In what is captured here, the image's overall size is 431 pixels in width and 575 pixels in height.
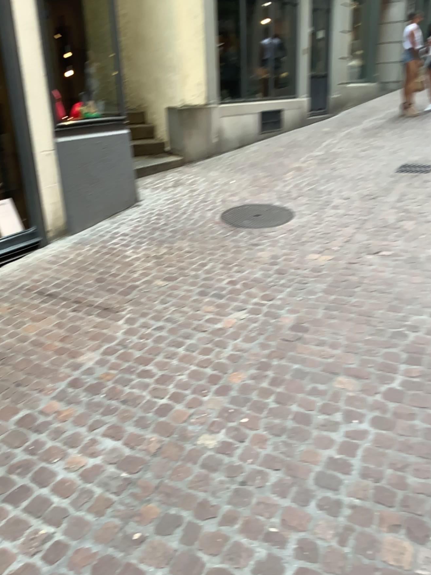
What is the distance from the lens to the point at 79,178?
15.9 feet

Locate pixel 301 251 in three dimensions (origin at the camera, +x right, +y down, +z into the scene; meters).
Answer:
(0.68, -0.28, 4.15)

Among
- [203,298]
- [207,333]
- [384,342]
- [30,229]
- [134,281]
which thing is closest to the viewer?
[384,342]

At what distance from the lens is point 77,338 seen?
3135mm

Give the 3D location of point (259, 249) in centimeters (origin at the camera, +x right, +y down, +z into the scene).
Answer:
(36, -31, 425)

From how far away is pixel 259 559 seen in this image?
1706mm

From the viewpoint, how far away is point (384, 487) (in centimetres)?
193

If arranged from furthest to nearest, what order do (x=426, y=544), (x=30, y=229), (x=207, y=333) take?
(x=30, y=229) > (x=207, y=333) > (x=426, y=544)

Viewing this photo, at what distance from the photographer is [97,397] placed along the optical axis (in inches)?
102

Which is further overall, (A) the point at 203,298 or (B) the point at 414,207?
(B) the point at 414,207

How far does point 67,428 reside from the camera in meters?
2.39

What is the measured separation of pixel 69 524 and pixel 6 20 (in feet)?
12.8

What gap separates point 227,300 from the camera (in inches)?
136

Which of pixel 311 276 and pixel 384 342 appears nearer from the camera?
pixel 384 342

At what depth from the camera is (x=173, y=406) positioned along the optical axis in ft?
8.19

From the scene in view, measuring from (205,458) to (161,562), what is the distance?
19.4 inches

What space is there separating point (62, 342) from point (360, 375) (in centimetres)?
171

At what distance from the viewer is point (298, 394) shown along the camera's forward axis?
8.18 feet

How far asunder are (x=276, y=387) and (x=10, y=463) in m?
1.25

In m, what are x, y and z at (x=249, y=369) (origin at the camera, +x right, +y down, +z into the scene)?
(0.18, 0.43, 2.72)

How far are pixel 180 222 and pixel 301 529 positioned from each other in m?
3.54

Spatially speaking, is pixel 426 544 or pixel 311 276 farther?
pixel 311 276

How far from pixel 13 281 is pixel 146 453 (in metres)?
2.29
